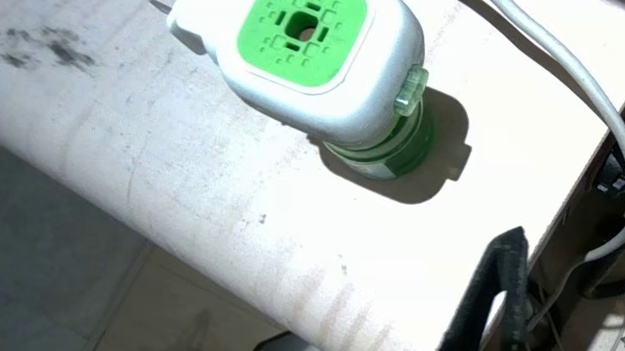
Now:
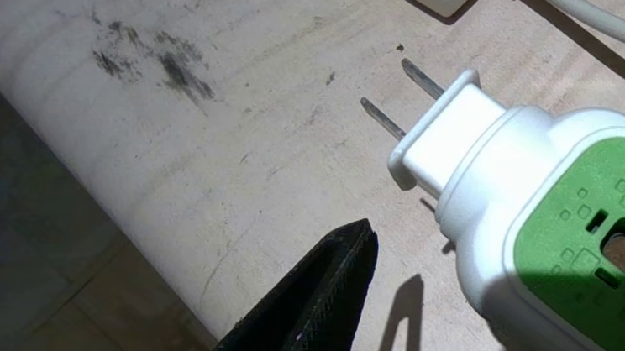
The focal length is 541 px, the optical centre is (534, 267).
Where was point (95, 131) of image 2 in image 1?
[18, 110]
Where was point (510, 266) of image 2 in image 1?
[238, 56]
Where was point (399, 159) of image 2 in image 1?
[174, 25]
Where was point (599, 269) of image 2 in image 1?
[287, 43]
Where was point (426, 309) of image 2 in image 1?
[280, 165]
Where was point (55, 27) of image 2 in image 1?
out of view
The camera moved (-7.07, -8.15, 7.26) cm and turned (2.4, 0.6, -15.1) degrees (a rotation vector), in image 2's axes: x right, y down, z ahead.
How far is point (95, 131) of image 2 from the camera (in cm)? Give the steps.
Match in image 1: (18, 110)
Lens distortion: small
With the camera's turn undone = (18, 110) rotated by (-2.4, -0.6, 15.1) degrees = (71, 5)
Shift in y = 5 - 131 = -126 px
Pixels from centre = 5 - 267 = -262 px
Depth = (focal length * move down - pixels from centre * move ahead) / shift = (541 * (-8.15) - (-262) * 7.26) / (-126) = (-4409.15 - (-1902.12)) / (-126) = -2507.03 / (-126) = 19.9 cm
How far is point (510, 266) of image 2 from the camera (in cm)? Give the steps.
Match in image 1: (238, 56)
Lens distortion: small
With the camera's turn undone = (238, 56) rotated by (-2.4, -0.6, 15.1) degrees = (298, 11)
Shift in y = 11 - 266 = -255 px
Pixels from centre = 11 - 267 = -256 px
Depth = (focal length * move down - pixels from centre * move ahead) / shift = (541 * (-8.15) - (-256) * 7.26) / (-255) = (-4409.15 - (-1858.56)) / (-255) = -2550.59 / (-255) = 10.0 cm
